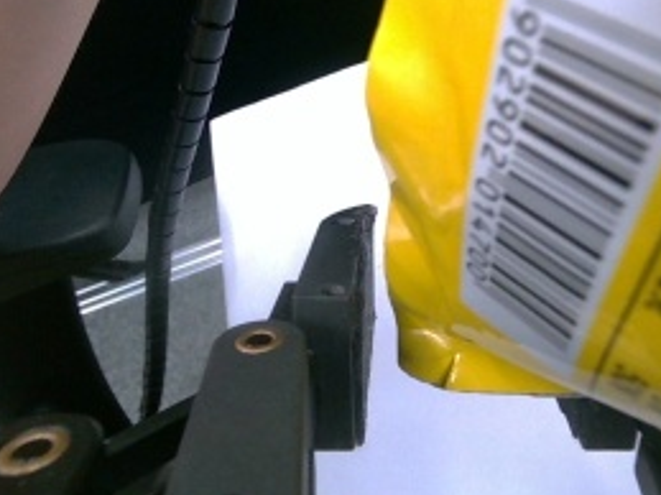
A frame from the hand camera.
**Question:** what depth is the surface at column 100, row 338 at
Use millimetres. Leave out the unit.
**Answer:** 1251

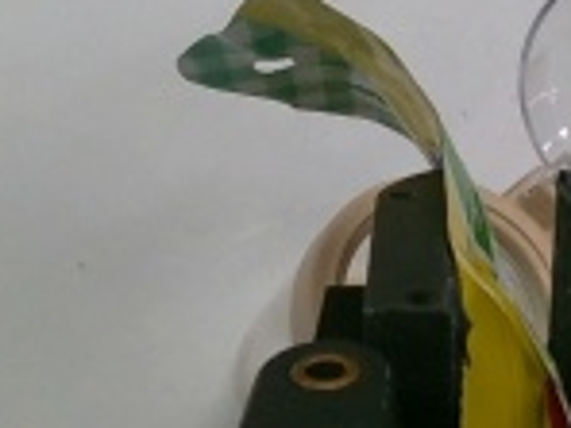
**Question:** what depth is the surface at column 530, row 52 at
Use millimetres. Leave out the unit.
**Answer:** 209

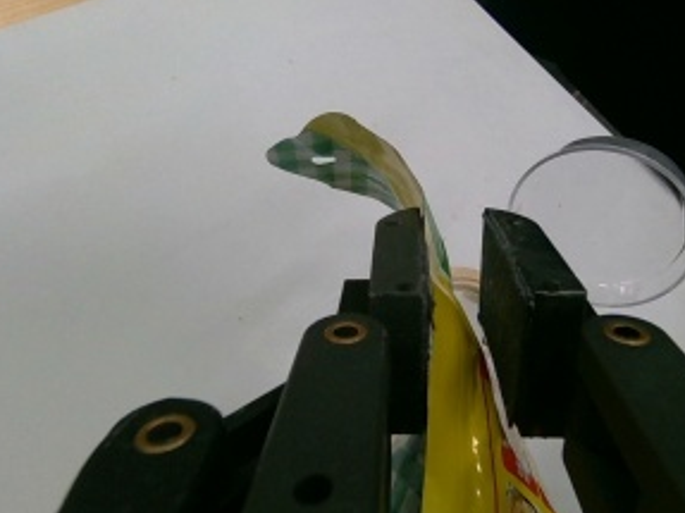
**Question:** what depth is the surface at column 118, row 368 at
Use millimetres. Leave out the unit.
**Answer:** 273

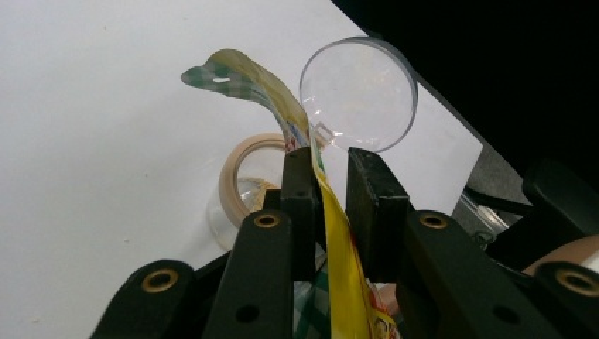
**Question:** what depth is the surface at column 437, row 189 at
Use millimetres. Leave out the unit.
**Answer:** 399

